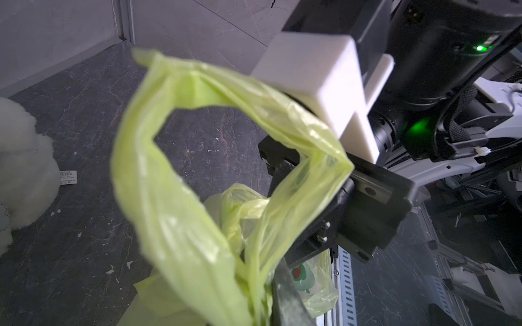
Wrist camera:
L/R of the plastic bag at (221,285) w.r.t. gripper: Left
